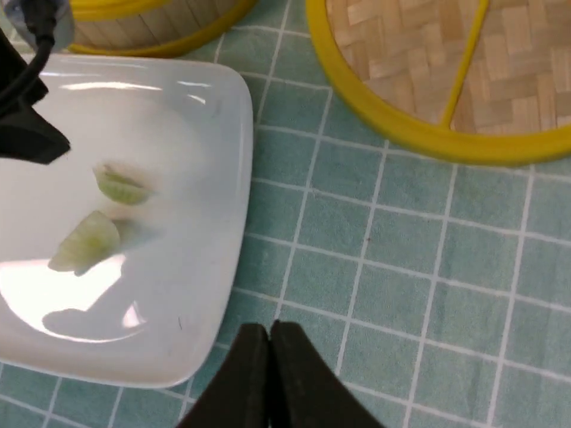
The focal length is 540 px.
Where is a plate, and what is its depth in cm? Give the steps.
Position in the image: (113, 326)
Edge pixels: (58, 374), (129, 59)
Span in the image = sqrt((129 - 58)**2 + (374 - 59)**2) = 323 px
True span ~ 24.2 cm
Distance from the camera = focal length * true span / span in the image = 540 * 24.2 / 323 = 40.5 cm
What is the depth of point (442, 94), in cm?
35.9
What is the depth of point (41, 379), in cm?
39.9
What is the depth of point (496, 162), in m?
0.354
